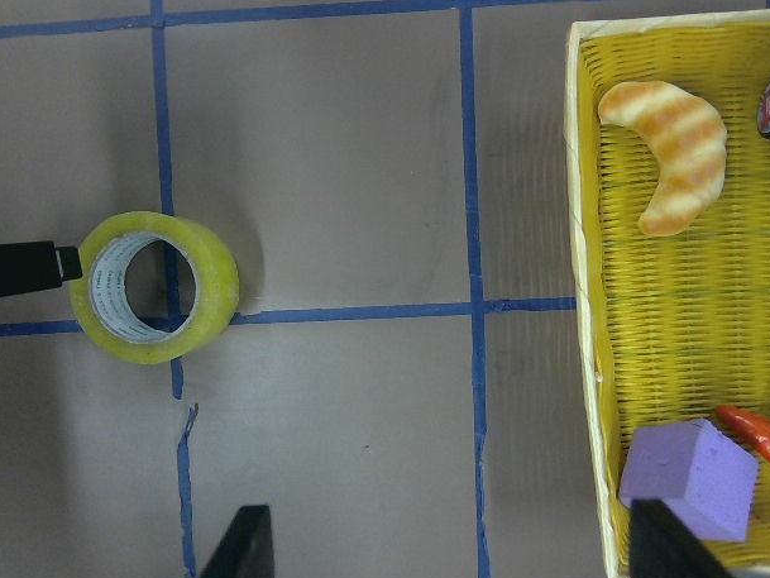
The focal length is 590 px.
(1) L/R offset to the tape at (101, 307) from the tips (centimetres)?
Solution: About 23.7 centimetres to the left.
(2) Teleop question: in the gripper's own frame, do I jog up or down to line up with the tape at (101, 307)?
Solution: You'd move up.
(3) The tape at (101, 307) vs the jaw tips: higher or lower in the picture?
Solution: The tape at (101, 307) is higher in the picture.
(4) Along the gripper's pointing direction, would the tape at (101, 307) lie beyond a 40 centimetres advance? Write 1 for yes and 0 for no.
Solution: 0
